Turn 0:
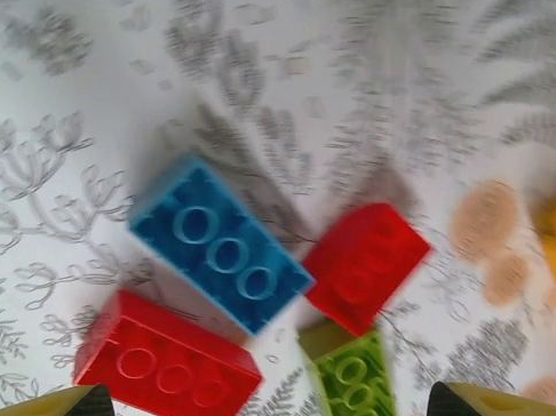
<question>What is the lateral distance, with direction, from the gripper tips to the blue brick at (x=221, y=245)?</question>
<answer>Left 1.6 centimetres</answer>
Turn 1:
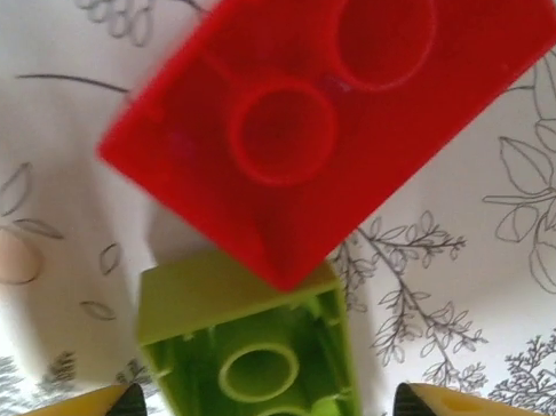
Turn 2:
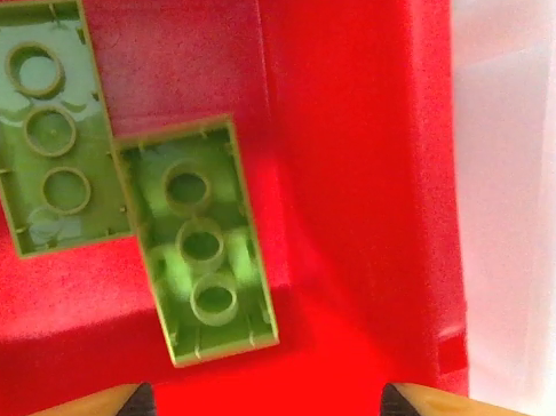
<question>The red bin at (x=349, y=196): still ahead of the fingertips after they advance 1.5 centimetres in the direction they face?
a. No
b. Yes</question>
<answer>b</answer>
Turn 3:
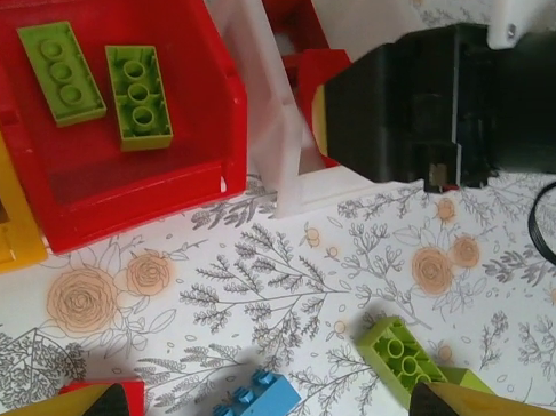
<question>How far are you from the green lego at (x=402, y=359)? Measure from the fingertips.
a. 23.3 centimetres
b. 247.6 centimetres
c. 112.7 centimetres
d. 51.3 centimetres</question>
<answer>a</answer>
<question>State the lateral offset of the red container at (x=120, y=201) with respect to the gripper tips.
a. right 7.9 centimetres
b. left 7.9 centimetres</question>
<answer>b</answer>
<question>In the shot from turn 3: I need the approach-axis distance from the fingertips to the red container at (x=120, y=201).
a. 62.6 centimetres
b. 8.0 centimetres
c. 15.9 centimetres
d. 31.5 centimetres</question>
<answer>c</answer>
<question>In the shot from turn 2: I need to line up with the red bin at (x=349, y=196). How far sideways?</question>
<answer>Right 1.9 centimetres</answer>
